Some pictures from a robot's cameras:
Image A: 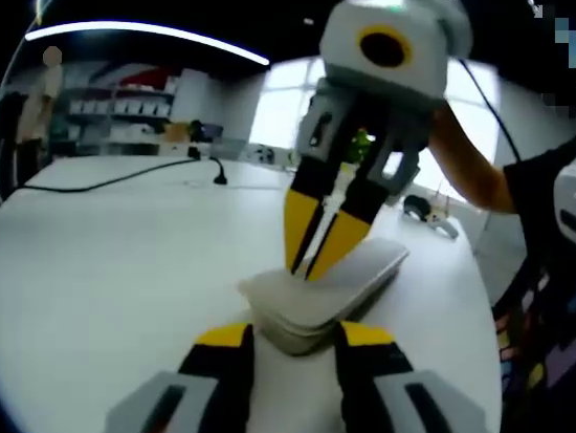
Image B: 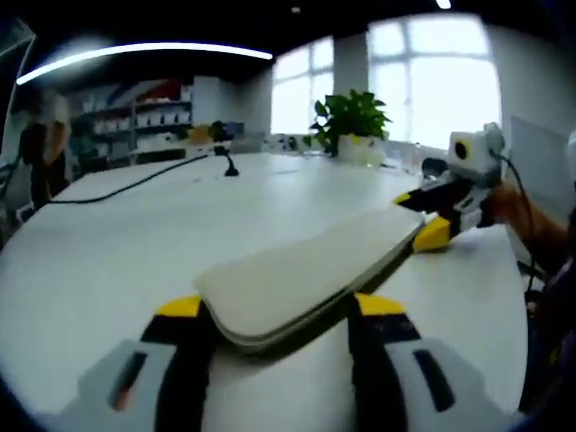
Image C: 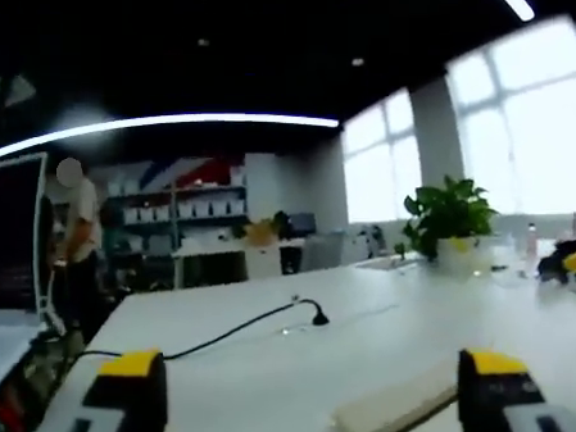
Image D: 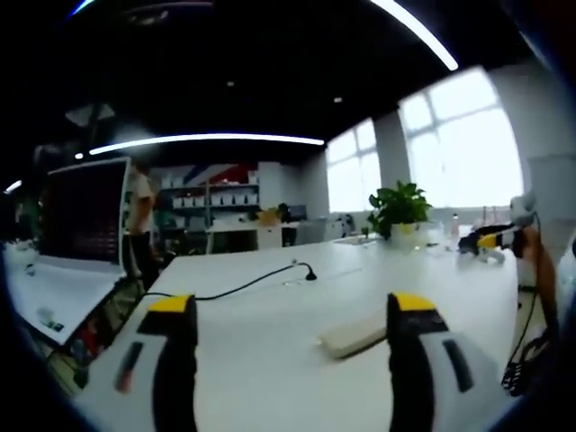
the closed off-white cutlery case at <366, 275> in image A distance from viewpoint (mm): 168
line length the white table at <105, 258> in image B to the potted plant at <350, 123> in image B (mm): 1003
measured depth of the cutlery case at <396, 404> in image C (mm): 215
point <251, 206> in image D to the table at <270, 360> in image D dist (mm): 4882
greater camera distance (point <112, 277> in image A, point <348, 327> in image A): point <112, 277> in image A
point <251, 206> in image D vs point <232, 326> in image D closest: point <232, 326> in image D
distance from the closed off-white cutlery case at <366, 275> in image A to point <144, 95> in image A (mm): 5035
